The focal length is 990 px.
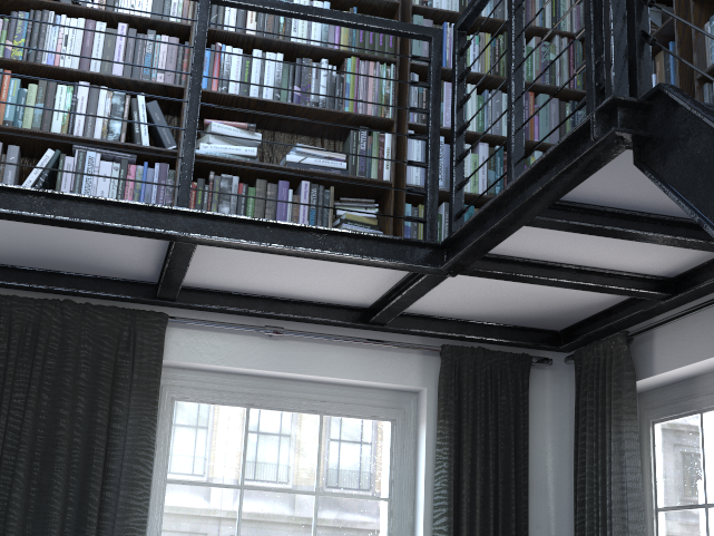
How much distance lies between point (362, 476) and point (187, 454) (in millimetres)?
751

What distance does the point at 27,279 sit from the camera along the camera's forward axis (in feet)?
12.7

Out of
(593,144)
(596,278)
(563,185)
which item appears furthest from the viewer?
(596,278)

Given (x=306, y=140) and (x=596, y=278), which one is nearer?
(x=596, y=278)

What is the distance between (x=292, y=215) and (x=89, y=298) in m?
0.89

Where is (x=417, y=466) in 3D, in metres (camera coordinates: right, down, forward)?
(0.26, 0.85, 4.23)

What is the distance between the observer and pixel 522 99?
2984 mm

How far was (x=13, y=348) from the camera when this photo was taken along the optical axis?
371 cm

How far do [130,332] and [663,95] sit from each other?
2.34 metres

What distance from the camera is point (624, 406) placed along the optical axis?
149 inches

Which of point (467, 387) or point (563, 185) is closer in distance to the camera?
point (563, 185)

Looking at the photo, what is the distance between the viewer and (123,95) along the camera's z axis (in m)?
3.95

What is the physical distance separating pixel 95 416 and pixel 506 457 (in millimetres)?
1688

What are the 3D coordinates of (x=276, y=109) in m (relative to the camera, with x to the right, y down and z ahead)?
(-0.34, -0.67, 4.16)

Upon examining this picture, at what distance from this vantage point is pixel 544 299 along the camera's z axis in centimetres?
393

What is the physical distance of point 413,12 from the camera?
447cm

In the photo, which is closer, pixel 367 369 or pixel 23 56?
pixel 23 56

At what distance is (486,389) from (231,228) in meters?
1.51

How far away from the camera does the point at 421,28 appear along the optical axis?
362 centimetres

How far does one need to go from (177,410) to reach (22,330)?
2.37 feet

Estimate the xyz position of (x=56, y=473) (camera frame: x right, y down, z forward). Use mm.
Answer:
(-1119, 763, 3609)

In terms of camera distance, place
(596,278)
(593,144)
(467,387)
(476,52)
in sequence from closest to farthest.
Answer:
1. (593,144)
2. (596,278)
3. (467,387)
4. (476,52)

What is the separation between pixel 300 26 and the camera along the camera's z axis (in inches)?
168
